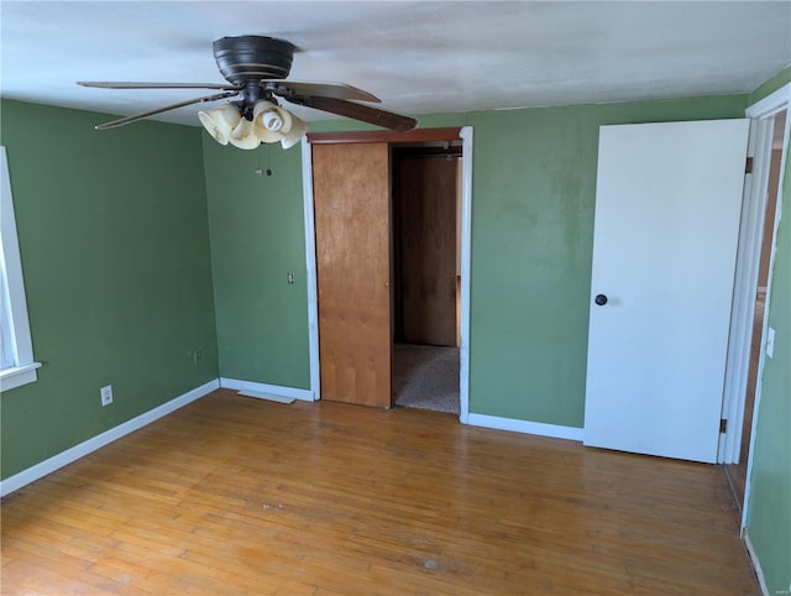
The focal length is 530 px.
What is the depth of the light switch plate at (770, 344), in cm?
222.1
